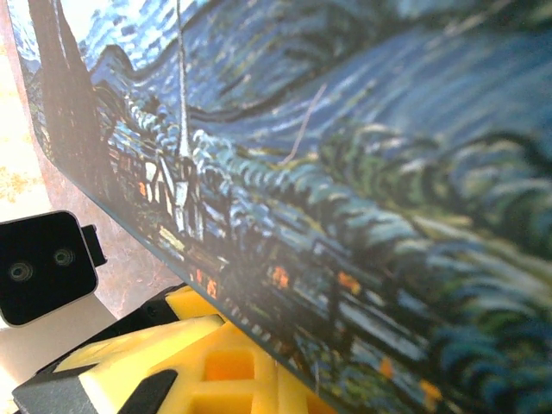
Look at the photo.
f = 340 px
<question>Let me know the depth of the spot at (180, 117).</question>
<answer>It's roughly 2.5 inches from the lens.</answer>
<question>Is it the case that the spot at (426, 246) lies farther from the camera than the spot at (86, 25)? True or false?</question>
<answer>False.</answer>
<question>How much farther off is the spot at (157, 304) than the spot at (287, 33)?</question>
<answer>Around 4.6 inches deeper.</answer>
